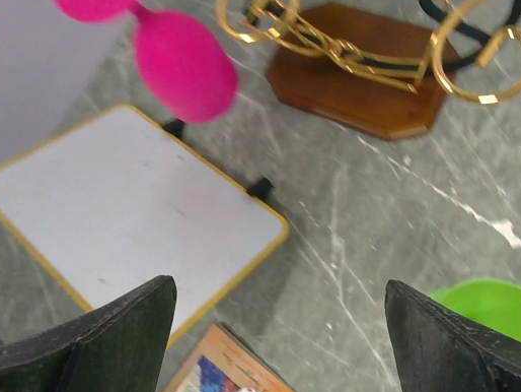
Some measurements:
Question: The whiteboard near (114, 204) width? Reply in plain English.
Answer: Somewhere near 21.1 cm.

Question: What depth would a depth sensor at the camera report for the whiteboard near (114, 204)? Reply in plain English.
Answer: Depth: 43.6 cm.

